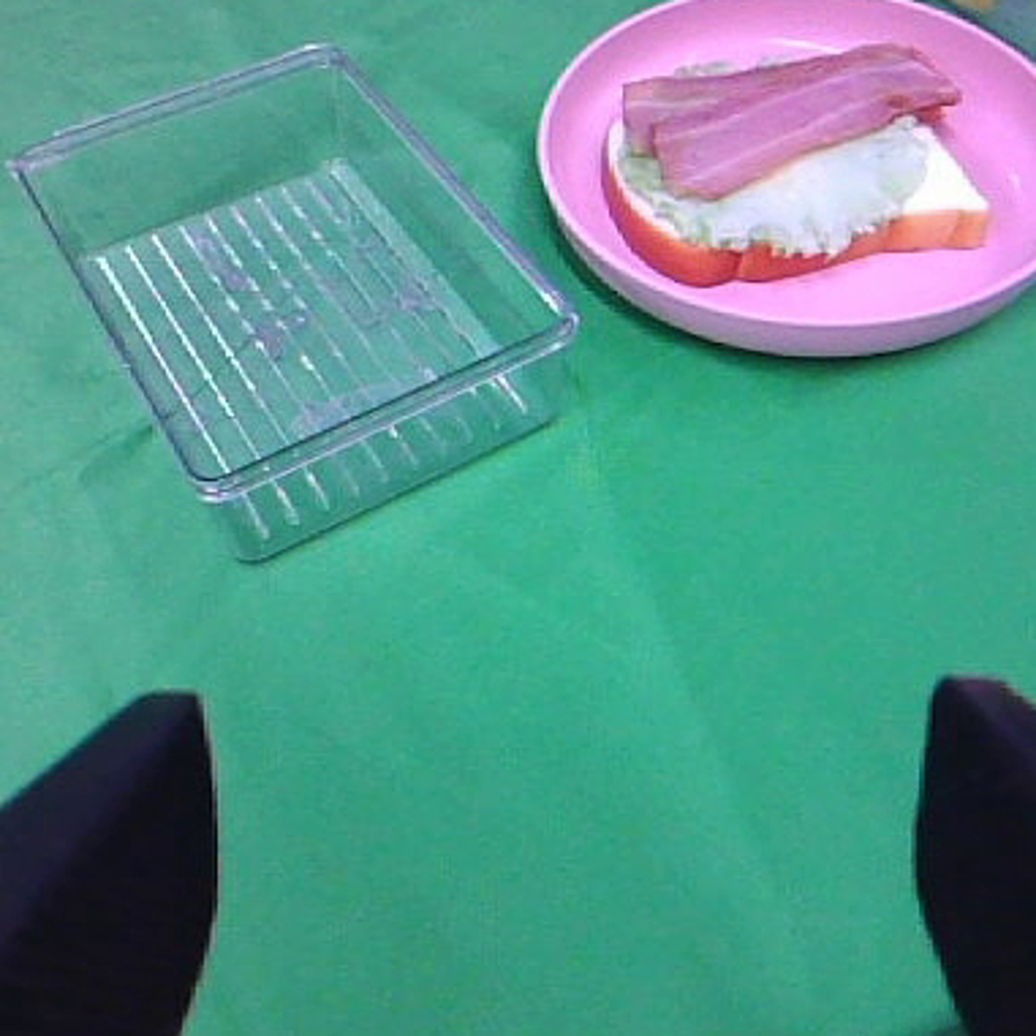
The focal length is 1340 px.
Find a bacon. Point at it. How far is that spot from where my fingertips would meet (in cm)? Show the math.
Where the fingertips would meet: at (559, 780), depth ≈ 12.1 cm
Bacon: at (719, 131), depth ≈ 52.1 cm
Forward = object depth − fingertip depth = 52.1 − 12.1 = 40.0 cm
Right of the fingertips ≈ 6.2 cm
Down from the fingertips ≈ -14.6 cm
Total distance = √(forward² + right² + down²) = √(40.0² + 6.2² + (-14.6)²) = 43.0 cm
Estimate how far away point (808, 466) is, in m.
0.458
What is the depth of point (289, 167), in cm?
56.0
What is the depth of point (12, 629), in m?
0.422
